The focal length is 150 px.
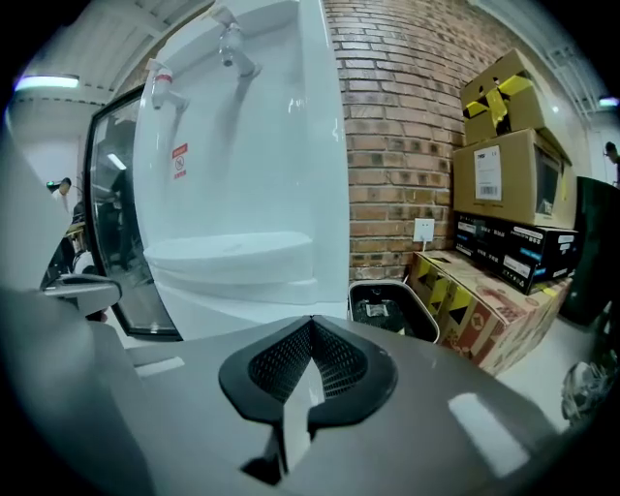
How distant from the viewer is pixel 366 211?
47.8 centimetres

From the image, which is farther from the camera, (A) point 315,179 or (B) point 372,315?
(B) point 372,315

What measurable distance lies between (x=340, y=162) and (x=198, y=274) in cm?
16.7

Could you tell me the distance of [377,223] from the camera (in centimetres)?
48.3

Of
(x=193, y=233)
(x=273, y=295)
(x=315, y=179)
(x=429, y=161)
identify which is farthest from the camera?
(x=429, y=161)

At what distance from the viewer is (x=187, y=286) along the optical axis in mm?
140

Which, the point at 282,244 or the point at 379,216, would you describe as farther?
the point at 379,216

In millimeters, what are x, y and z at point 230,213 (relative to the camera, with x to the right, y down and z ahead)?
(-90, -34, 147)

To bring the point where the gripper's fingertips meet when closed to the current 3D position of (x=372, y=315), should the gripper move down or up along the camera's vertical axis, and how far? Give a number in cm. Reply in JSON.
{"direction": "down", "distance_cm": 16.4}

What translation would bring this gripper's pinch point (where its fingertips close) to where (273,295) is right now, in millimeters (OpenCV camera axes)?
(-29, -5, 21)

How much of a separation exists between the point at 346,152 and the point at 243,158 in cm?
10.2

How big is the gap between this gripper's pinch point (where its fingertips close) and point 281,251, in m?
0.051

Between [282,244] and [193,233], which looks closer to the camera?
[282,244]

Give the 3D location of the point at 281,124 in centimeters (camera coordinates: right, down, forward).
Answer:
(-2.9, -11.2, 11.3)

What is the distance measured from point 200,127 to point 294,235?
0.599 ft

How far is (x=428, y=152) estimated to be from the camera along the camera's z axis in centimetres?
38.3

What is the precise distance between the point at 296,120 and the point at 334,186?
0.074m

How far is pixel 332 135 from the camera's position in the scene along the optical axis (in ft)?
0.305

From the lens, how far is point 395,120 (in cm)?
37.2

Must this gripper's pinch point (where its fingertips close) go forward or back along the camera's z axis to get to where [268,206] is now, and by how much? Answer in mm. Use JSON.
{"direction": "forward", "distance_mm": 31}

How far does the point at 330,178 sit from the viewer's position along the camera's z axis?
102mm

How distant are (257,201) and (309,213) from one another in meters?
0.062

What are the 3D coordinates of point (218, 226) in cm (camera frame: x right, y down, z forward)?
(-11.0, -2.1, 15.3)

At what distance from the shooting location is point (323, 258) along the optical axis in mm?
117

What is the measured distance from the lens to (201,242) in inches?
5.79

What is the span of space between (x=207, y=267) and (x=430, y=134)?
2.321 feet

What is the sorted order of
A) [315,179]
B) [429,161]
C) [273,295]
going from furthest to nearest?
[429,161]
[273,295]
[315,179]
